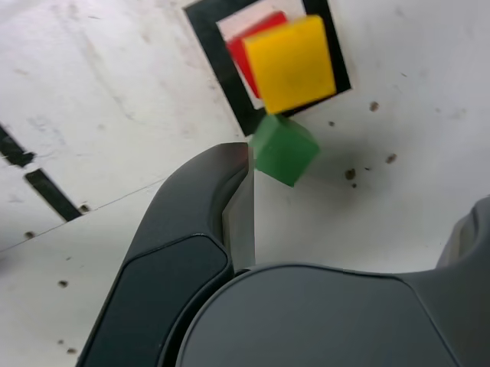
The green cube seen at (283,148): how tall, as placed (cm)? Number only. 3.9
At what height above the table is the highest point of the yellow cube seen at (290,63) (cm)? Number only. 7.9
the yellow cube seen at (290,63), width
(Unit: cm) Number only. 4.1
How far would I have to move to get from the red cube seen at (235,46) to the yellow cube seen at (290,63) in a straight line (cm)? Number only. 5.1
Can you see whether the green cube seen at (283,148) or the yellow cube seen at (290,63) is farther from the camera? green cube
